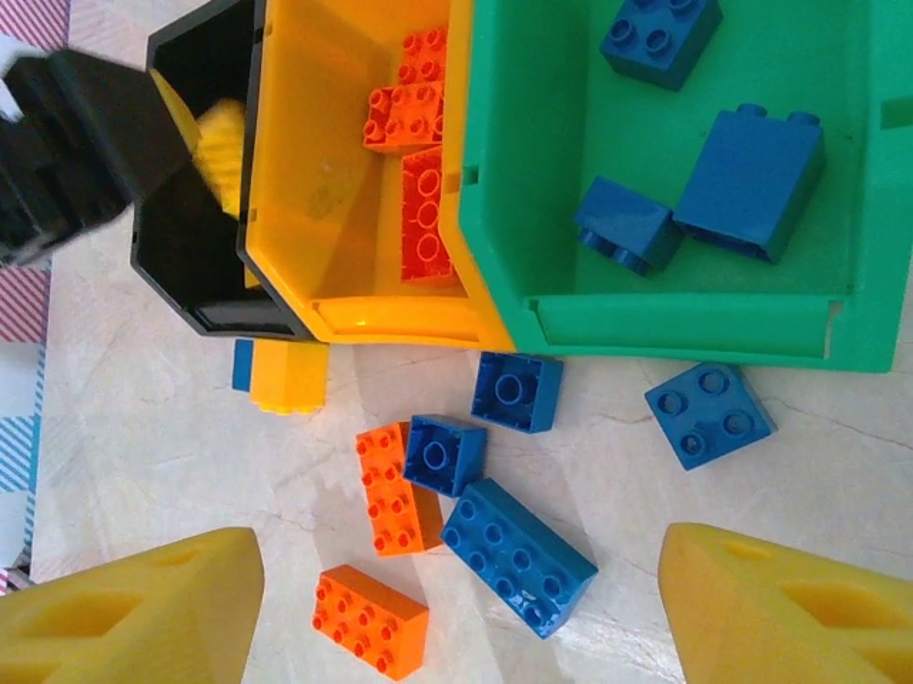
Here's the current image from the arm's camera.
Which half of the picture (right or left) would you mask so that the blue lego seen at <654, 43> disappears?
Right
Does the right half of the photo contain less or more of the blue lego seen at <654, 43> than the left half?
More
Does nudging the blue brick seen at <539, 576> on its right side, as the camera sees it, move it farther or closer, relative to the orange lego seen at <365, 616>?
Closer
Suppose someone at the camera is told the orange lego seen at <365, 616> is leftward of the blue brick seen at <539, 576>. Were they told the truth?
Yes
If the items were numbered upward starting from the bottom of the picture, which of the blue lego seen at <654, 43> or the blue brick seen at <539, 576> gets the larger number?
The blue lego
